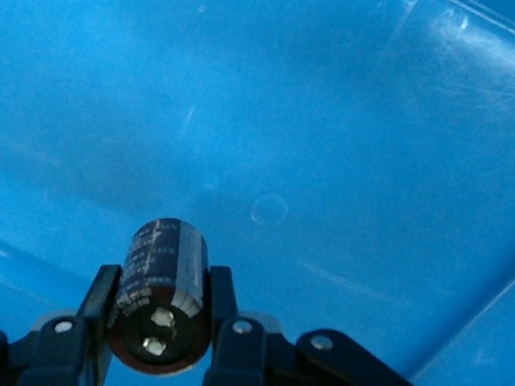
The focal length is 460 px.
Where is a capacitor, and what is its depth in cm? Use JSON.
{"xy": [162, 288], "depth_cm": 12.3}
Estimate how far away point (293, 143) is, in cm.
19.1
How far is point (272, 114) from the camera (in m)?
0.19
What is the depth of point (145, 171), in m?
0.20
